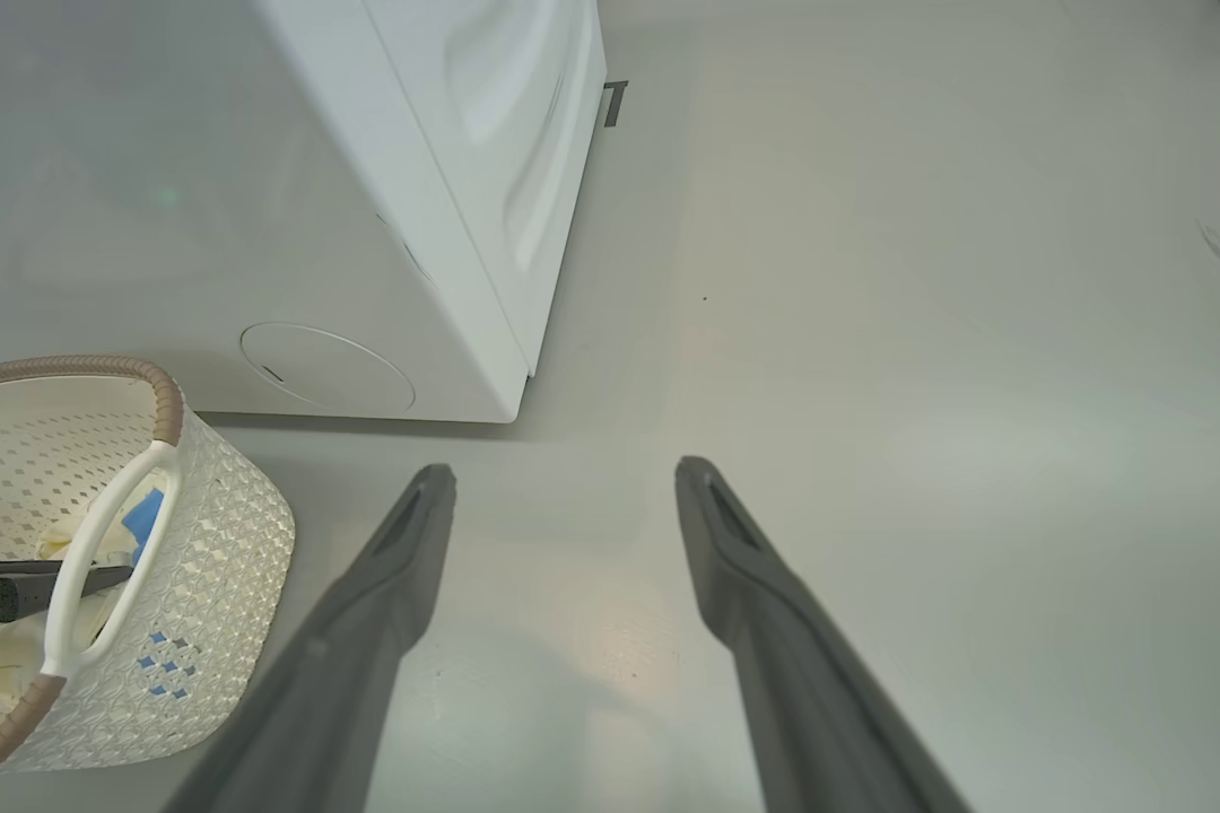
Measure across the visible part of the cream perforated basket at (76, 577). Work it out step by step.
Actual size ≈ 21.5 cm
Edge pixels: (49, 768), (109, 357)
Apparent size = √((109 - 49)² + (768 - 357)²) = 415 px
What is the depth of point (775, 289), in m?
0.42
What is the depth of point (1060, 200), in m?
0.40
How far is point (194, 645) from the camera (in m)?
0.30
